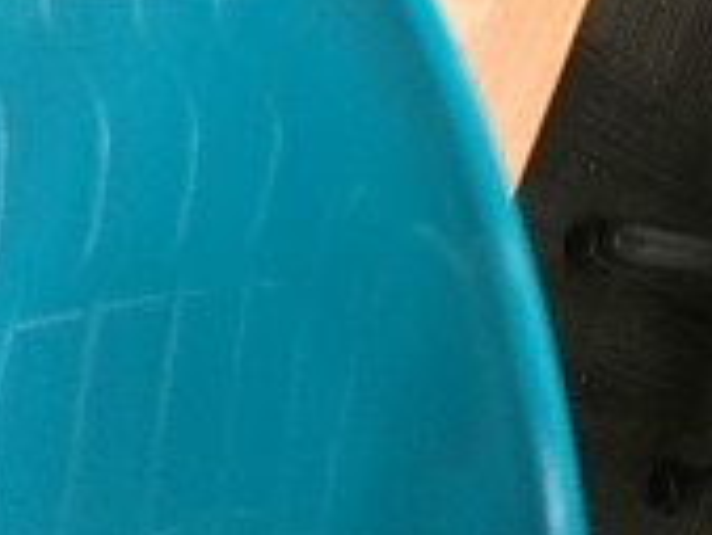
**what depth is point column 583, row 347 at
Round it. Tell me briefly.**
The depth is 1.5 metres.

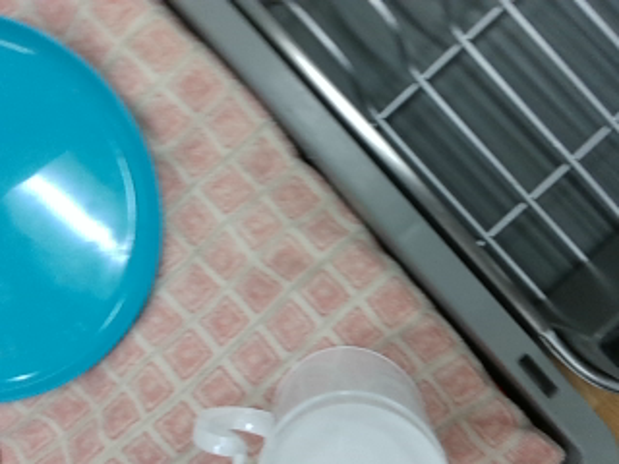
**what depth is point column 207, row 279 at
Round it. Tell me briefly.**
The depth is 0.3 metres.

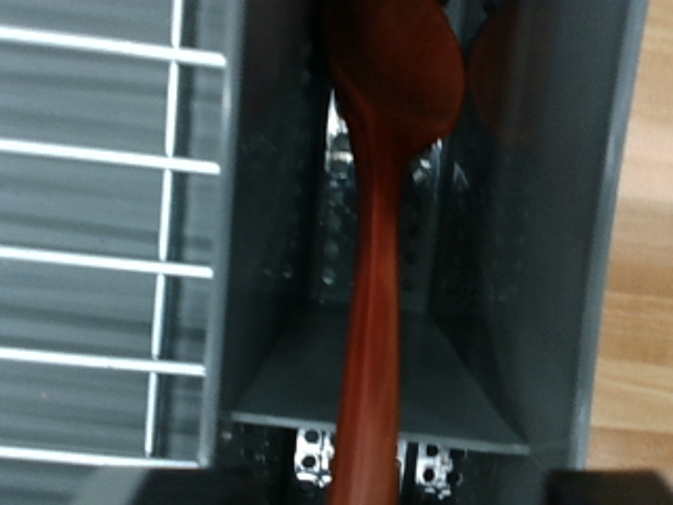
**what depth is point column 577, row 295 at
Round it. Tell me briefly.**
The depth is 0.1 metres.

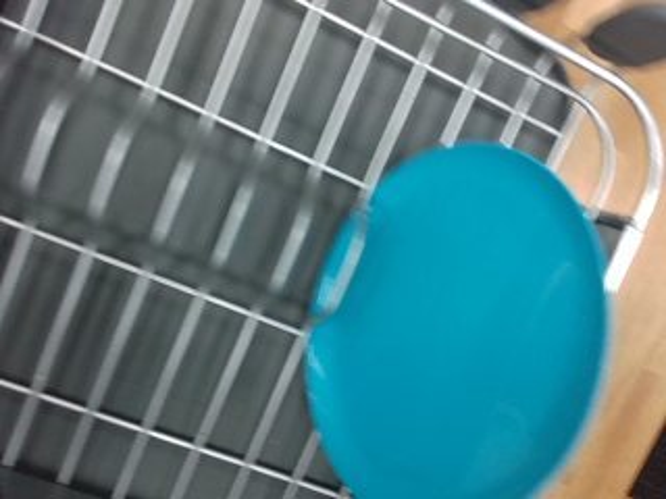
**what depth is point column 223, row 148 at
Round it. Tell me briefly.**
The depth is 0.4 metres.

